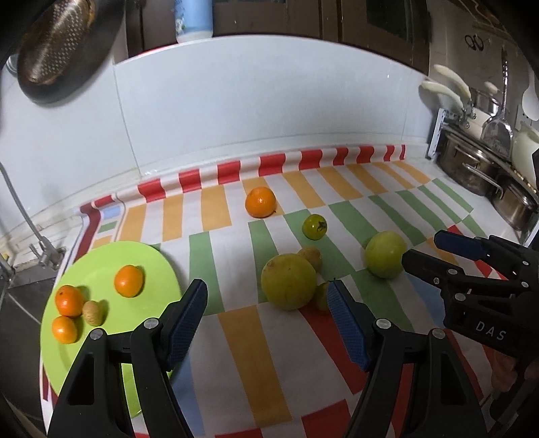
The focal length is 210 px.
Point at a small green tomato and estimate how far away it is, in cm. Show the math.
Location: (315, 226)
Edge pixels: (308, 239), (320, 215)
Size in the image = sqrt((320 - 308)^2 + (239 - 215)^2) = 27 px
Real size: about 3.1 cm
Depth = focal length * real size / size in the image = 210 * 3.1 / 27 = 24.1 cm
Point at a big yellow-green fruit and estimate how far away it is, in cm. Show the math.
Location: (288, 281)
Edge pixels: (265, 297), (312, 266)
Size in the image = sqrt((312 - 265)^2 + (297 - 266)^2) = 56 px
Real size: about 4.5 cm
Depth = focal length * real size / size in the image = 210 * 4.5 / 56 = 16.9 cm
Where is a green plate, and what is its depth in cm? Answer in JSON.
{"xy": [101, 266], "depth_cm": 20.1}
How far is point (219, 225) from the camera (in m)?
0.264
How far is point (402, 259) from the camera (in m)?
0.134
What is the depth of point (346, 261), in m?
0.214
